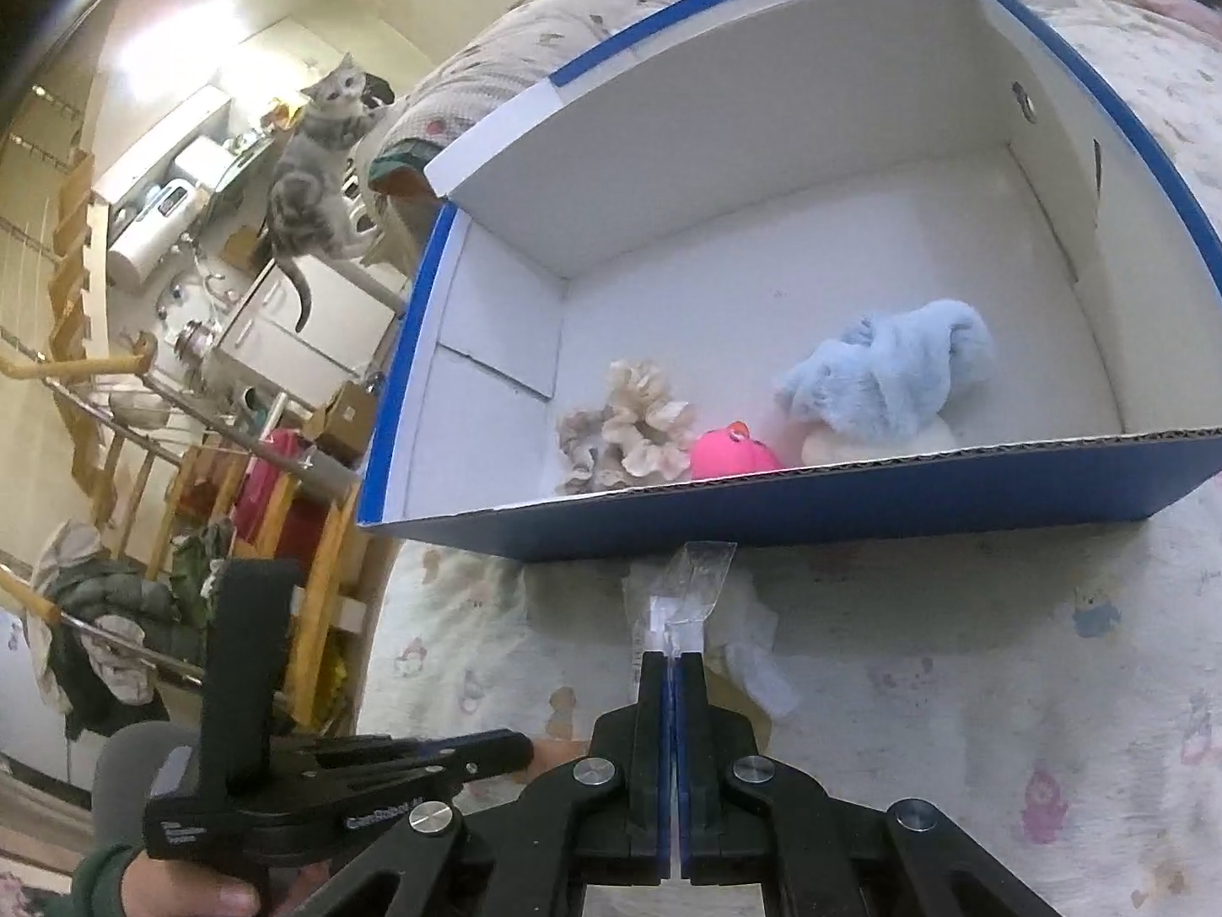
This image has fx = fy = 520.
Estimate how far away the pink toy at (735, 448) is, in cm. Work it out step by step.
Actual size ≈ 3.3 cm
Endpoints: (689, 454), (765, 445)
Size in pixels = √((765 − 689)² + (454 − 445)²) = 77 px
Distance = focal length × actual size ÷ size in pixels = 520 × 3.3 ÷ 77 = 22.3 cm
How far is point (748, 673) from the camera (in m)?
0.20
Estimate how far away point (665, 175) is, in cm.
25.5
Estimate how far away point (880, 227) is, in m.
0.22
